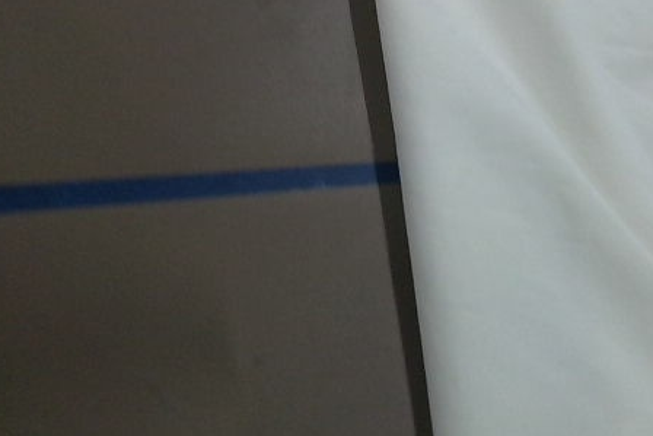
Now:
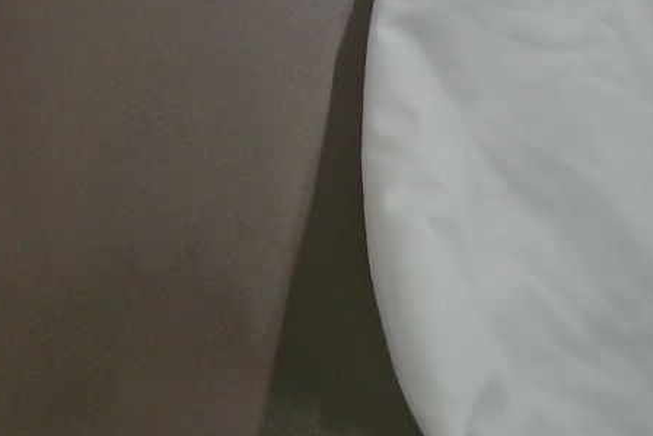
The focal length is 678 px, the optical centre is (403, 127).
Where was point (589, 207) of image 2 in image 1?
out of view
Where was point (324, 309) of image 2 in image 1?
out of view
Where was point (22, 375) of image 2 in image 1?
out of view
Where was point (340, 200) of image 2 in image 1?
out of view
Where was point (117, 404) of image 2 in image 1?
out of view
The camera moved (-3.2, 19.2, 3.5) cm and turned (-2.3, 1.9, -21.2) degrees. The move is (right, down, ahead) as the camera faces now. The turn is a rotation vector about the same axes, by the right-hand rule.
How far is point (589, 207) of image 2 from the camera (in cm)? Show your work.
Match in image 1: out of view, so can't triangulate
Depth by eye ≈ 23.1 cm
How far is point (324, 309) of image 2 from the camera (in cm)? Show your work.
Match in image 1: out of view, so can't triangulate
Depth by eye ≈ 17.9 cm
